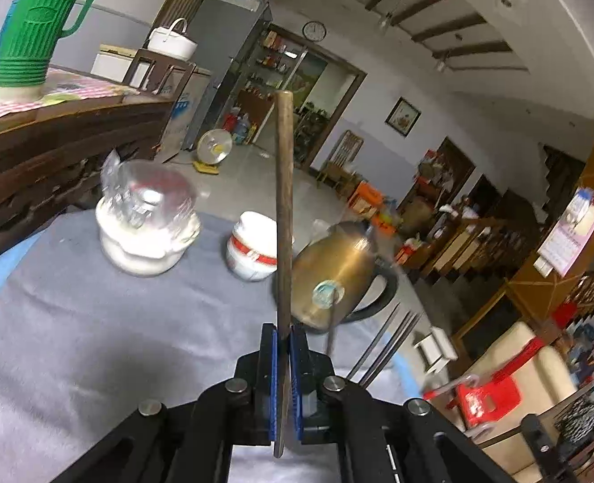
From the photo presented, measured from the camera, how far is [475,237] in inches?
113.44

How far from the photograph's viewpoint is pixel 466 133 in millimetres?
4187

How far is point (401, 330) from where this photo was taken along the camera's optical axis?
316 millimetres

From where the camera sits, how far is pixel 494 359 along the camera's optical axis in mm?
1393

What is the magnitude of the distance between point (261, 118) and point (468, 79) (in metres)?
3.373

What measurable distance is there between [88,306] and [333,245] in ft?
1.344

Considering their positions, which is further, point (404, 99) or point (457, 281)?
point (404, 99)

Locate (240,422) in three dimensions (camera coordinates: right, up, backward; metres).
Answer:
(-0.015, -0.050, -0.063)

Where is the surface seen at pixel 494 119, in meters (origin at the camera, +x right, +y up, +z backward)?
(3.812, 2.393, -3.875)

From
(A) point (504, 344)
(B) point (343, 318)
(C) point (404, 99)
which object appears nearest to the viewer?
(B) point (343, 318)

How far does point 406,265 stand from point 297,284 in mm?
3099

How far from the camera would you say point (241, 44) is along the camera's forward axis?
83.14 inches

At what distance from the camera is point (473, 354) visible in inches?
74.62

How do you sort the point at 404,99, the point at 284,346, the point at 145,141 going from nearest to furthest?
the point at 284,346 < the point at 145,141 < the point at 404,99

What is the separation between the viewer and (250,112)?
4044 millimetres

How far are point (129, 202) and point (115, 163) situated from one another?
0.081 metres

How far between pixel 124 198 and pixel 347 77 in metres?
4.757

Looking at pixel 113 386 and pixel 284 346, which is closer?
pixel 284 346

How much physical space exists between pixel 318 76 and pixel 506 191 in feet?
14.871

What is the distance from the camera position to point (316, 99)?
430.6 centimetres

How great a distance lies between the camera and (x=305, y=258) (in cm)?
50.5

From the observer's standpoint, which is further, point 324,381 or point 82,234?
point 82,234

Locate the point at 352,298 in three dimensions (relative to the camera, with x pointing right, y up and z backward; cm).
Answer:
(10.6, -10.6, -50.5)
